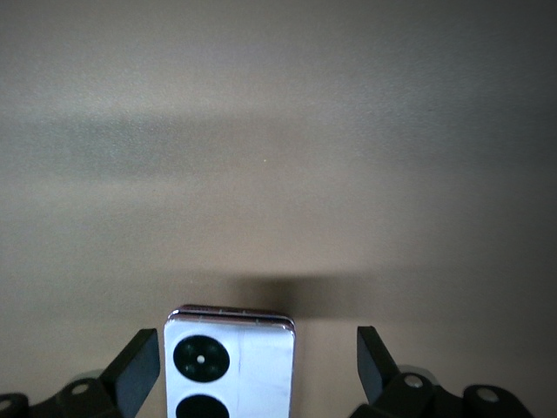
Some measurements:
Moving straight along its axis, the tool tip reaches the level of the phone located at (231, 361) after 2 centimeters.
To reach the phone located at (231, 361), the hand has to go left.
